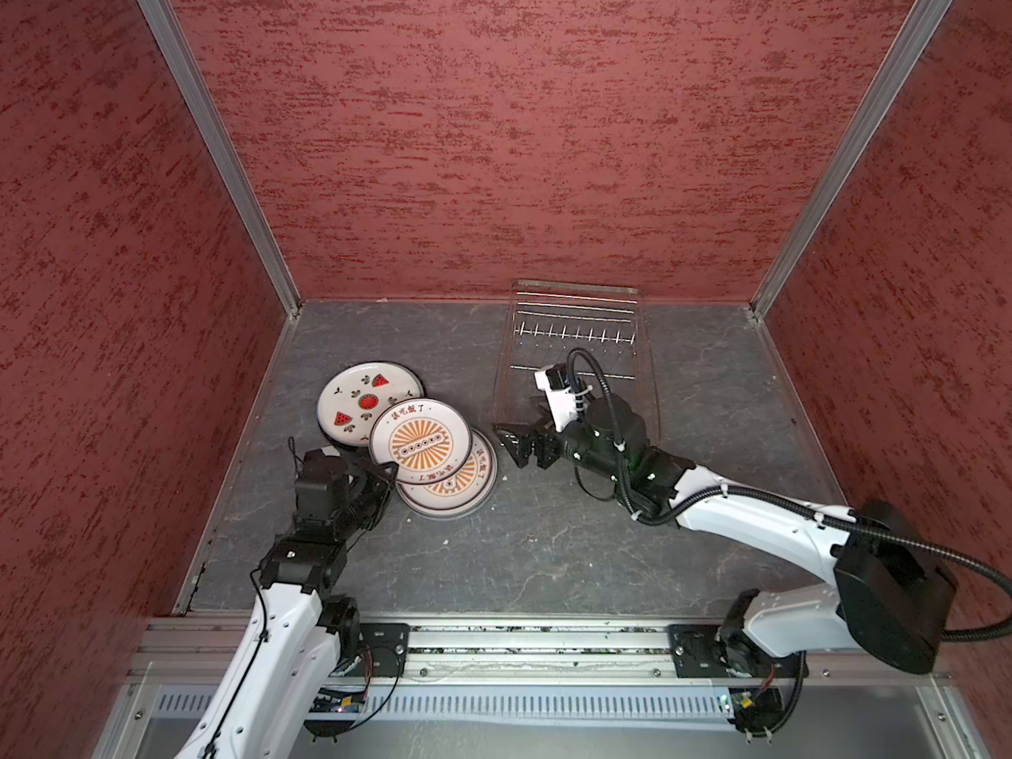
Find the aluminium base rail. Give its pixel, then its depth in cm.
(438, 653), 76.5 cm
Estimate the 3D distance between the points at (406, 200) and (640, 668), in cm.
95.4
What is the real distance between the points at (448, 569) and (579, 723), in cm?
29.1
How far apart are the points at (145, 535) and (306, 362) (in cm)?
45.8
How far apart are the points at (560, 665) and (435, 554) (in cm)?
26.2
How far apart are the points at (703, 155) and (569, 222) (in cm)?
29.5
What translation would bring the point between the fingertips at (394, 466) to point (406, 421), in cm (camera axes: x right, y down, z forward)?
0.9, -6.8, 6.7
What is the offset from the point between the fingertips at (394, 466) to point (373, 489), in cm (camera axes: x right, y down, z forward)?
-0.8, 1.0, -10.2
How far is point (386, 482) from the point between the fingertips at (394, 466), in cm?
11.4
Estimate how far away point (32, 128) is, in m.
0.581
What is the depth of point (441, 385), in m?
1.093
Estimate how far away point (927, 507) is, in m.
0.783
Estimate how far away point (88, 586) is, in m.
0.661
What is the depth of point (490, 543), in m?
0.863
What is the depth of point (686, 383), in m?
1.102
